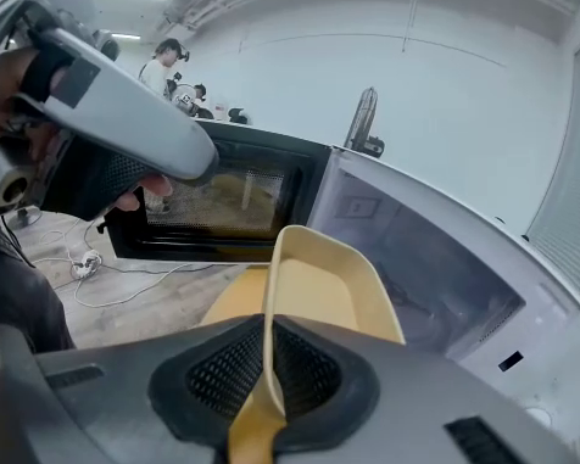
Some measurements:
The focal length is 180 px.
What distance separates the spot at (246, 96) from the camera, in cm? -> Somewhere near 224.8 centimeters.
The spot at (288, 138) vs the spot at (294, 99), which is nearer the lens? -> The spot at (288, 138), by the look of it.
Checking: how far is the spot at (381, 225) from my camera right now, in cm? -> Maybe 45.2 centimeters.
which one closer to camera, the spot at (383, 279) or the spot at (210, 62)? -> The spot at (383, 279) is closest.
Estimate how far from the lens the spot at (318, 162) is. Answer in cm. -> The camera is 26.9 centimeters from the spot at (318, 162).
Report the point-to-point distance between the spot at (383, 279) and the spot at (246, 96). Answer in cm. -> It comes to 291.7 centimeters.
